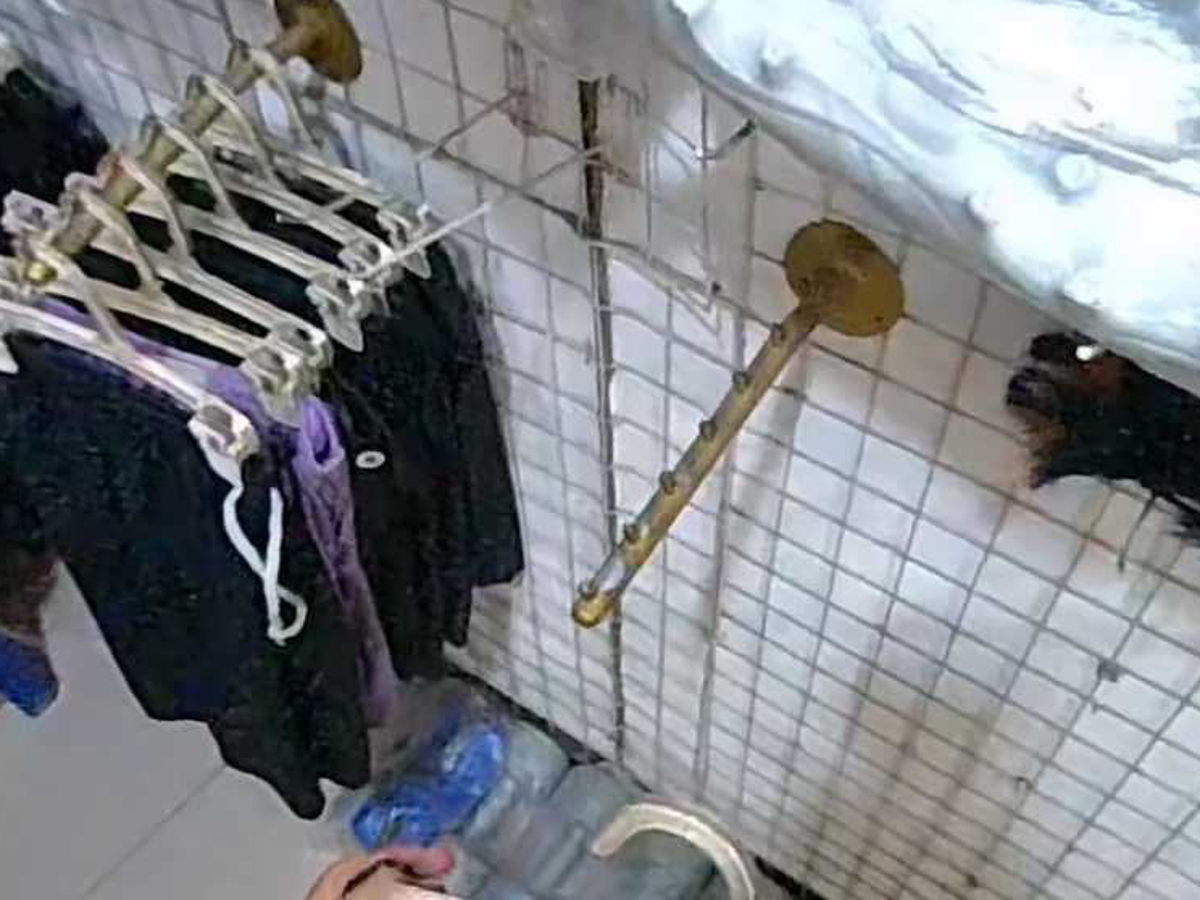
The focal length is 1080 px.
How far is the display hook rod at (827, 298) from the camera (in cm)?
55.3
